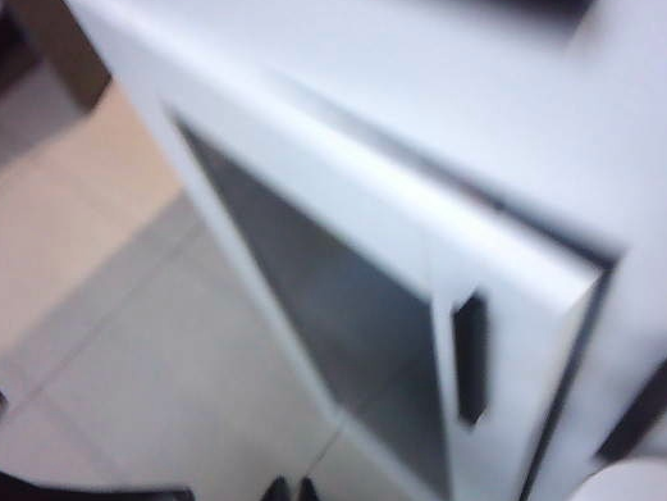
Q: State how much farther from the camera point 242,401 is than point 653,495.
A: 0.931 m
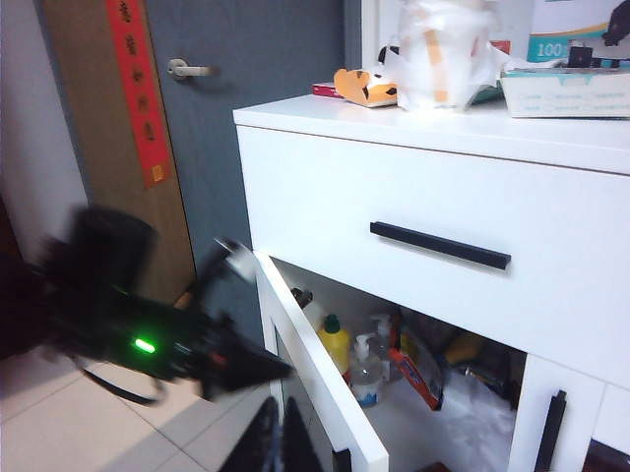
Q: State how much farther from the camera point 206,169 is than point 278,174.
A: 0.723 m
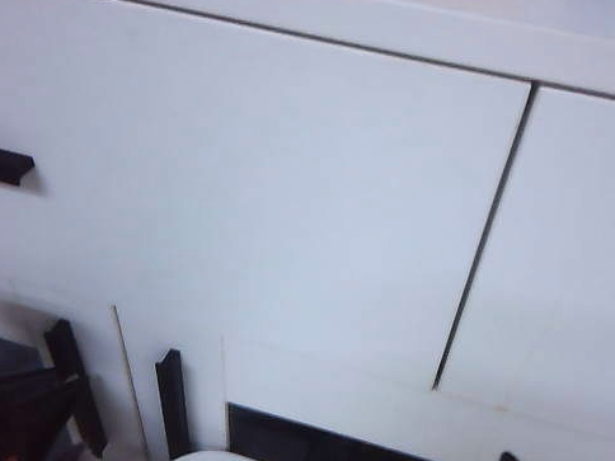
Q: State how much farther from the camera point 90,329 is than point 400,225.
A: 0.126 m
